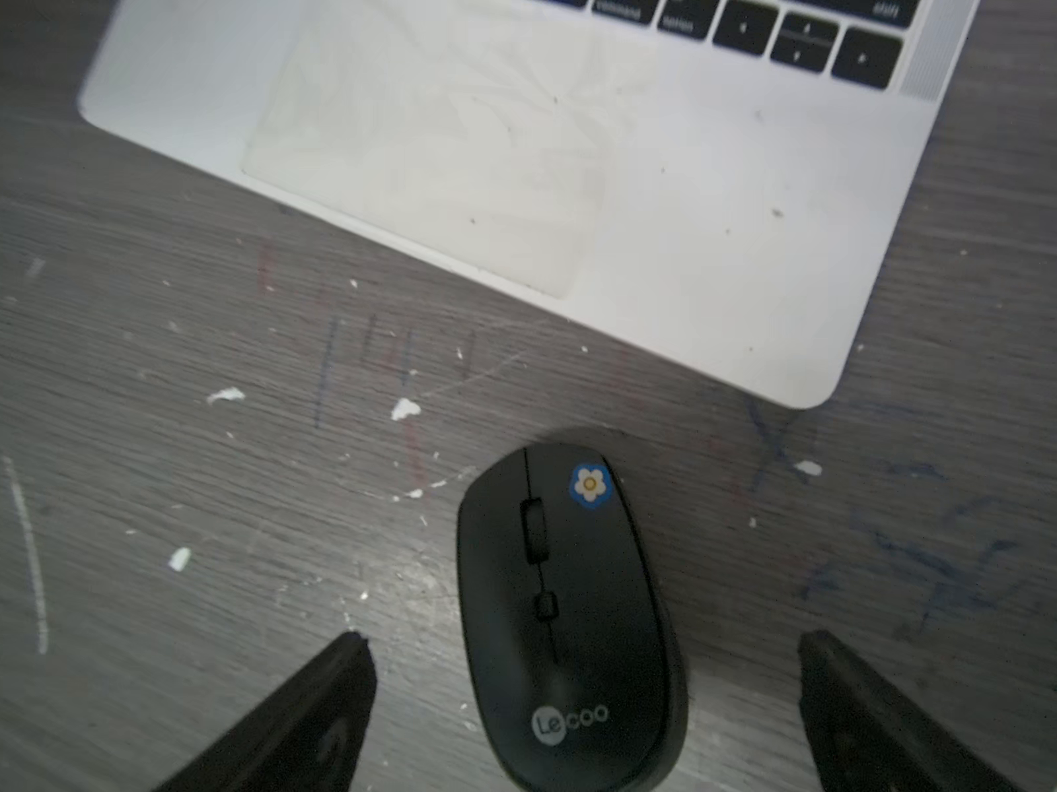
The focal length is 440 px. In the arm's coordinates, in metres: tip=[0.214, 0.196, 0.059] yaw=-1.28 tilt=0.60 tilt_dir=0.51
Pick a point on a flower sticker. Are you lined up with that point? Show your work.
Flower sticker: at (592, 480)
Going straight down, the gripper lands at: (610, 611)
Offset right in the picture ≈ -0.006 m
Offset up in the picture ≈ 0.033 m
Picture right, in the arm's axes = (cos(yaw), sin(yaw)) = (cos(-1.28), sin(-1.28)) = (0.287, -0.958)
Picture up, in the arm's axes = (-sin(yaw), cos(yaw)) = (0.958, 0.287)
Move = offset right × picture right + offset up × picture up = -0.006 × (0.287, -0.958) + 0.033 × (0.958, 0.287) = (0.030, 0.015) m
Goal = tip + move = (0.214, 0.196) + (0.030, 0.015) = (0.244, 0.211) m
Distance to move = √(0.030² + 0.015²) = 0.034 m
Lined up (within 0.02 m)? 0.034 ≥ 0.02, so no
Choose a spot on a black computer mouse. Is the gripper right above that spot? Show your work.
Black computer mouse: at (579, 678)
Going straight down, the gripper lands at: (610, 611)
Offset right in the picture ≈ -0.009 m
Offset up in the picture ≈ -0.015 m
Picture right, in the arm's axes = (cos(yaw), sin(yaw)) = (cos(-1.28), sin(-1.28)) = (0.287, -0.958)
Picture up, in the arm's axes = (-sin(yaw), cos(yaw)) = (0.958, 0.287)
Move = offset right × picture right + offset up × picture up = -0.009 × (0.287, -0.958) + (-0.015) × (0.958, 0.287) = (-0.017, 0.004) m
Goal = tip + move = (0.214, 0.196) + (-0.017, 0.004) = (0.197, 0.200) m
Distance to move = √((-0.017)² + 0.004²) = 0.017 m
Lined up (within 0.02 m)? 0.017 < 0.02, so yes
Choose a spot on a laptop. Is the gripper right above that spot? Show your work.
Laptop: at (653, 163)
Going straight down, the gripper lands at: (610, 611)
Offset right in the picture ≈ 0.012 m
Offset up in the picture ≈ 0.129 m
Picture right, in the arm's axes = (cos(yaw), sin(yaw)) = (cos(-1.28), sin(-1.28)) = (0.287, -0.958)
Picture up, in the arm's axes = (-sin(yaw), cos(yaw)) = (0.958, 0.287)
Move = offset right × picture right + offset up × picture up = 0.012 × (0.287, -0.958) + 0.129 × (0.958, 0.287) = (0.127, 0.026) m
Goal = tip + move = (0.214, 0.196) + (0.127, 0.026) = (0.341, 0.222) m
Distance to move = √(0.127² + 0.026²) = 0.130 m
Lined up (within 0.02 m)? 0.130 ≥ 0.02, so no
